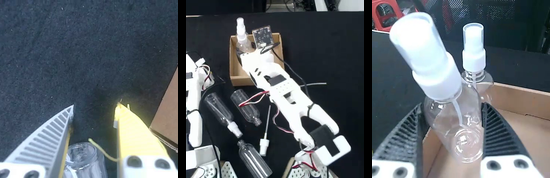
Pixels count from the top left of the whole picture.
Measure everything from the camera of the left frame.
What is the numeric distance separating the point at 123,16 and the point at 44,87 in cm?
9.5

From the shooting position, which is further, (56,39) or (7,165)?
(56,39)

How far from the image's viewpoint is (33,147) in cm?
8.6

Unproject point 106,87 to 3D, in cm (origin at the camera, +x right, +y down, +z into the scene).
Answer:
(1.7, -0.1, 15.6)

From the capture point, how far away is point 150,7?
6.10 inches

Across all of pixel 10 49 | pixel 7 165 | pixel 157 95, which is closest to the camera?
pixel 7 165

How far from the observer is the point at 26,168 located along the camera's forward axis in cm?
7.0

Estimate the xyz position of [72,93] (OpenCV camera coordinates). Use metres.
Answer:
(-0.015, 0.004, 0.152)

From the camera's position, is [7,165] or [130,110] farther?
[130,110]

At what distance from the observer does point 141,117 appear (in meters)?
0.163

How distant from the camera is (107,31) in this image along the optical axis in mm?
152

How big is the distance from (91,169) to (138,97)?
77 millimetres

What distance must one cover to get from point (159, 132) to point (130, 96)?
40 millimetres

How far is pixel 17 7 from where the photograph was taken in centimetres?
14.0

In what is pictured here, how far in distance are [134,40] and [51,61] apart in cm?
7.7

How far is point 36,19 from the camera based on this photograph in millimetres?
143

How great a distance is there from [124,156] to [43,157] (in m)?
0.039

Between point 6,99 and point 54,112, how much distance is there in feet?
0.134

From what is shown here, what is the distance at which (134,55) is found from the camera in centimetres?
15.7

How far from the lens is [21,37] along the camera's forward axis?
143mm

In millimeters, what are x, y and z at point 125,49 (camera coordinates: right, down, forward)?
(34, -37, 155)

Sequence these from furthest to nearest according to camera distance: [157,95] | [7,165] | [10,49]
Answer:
[157,95] > [10,49] > [7,165]

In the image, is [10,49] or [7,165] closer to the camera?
[7,165]
